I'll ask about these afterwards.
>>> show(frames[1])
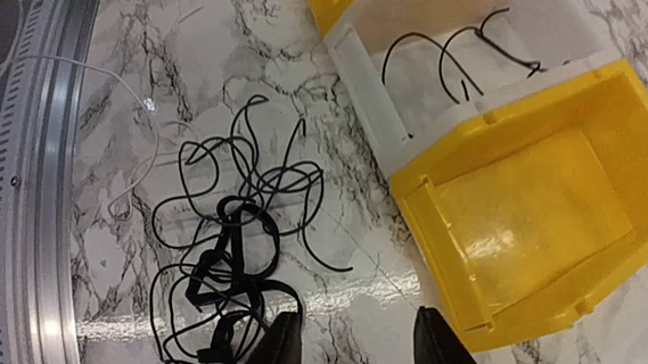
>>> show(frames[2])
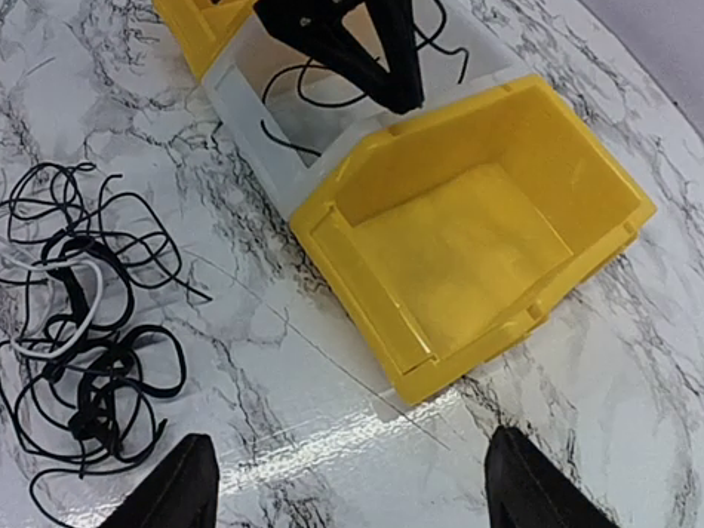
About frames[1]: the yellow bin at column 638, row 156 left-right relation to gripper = right
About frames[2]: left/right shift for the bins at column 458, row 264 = right: 68 mm
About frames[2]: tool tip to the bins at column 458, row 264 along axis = 202 mm
